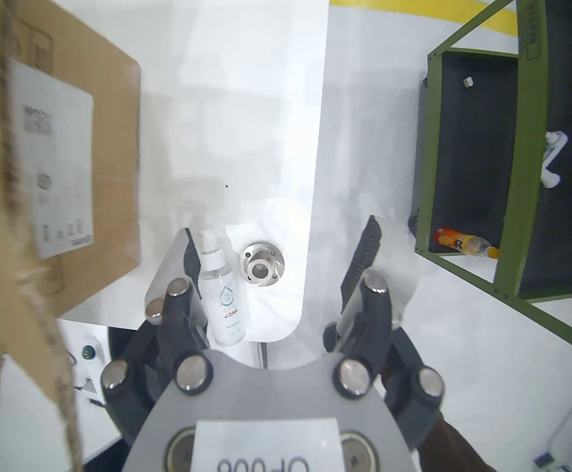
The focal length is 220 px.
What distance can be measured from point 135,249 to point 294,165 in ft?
0.711

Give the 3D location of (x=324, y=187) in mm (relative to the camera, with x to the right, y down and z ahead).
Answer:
(191, -164, 844)

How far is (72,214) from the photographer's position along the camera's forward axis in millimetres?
161

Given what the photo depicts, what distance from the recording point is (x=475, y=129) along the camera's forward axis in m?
0.657

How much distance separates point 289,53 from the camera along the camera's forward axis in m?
0.210

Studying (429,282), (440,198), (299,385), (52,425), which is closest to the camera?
(299,385)

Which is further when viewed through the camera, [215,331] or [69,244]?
[215,331]

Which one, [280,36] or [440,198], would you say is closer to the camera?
[280,36]

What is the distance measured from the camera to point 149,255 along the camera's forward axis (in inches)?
10.87

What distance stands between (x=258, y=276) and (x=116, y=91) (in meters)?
0.231

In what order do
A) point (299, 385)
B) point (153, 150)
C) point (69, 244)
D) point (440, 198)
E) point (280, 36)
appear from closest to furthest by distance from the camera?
1. point (299, 385)
2. point (69, 244)
3. point (280, 36)
4. point (153, 150)
5. point (440, 198)

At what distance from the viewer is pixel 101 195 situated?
19.2 cm

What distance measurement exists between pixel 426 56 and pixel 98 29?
99.4 cm

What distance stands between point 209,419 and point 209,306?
208 millimetres

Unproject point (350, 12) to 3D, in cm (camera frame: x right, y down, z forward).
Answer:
(27.0, -77.5, 69.9)

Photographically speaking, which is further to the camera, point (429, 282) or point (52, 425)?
point (52, 425)

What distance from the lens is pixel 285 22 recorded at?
20.3cm

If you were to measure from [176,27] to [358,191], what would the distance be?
30.11 inches

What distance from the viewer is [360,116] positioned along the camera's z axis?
778mm

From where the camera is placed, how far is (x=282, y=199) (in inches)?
9.70

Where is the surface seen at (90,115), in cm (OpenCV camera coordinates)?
(-14.9, -9.3, 16.6)

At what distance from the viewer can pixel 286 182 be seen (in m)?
0.242

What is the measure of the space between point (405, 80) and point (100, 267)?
40.33 inches
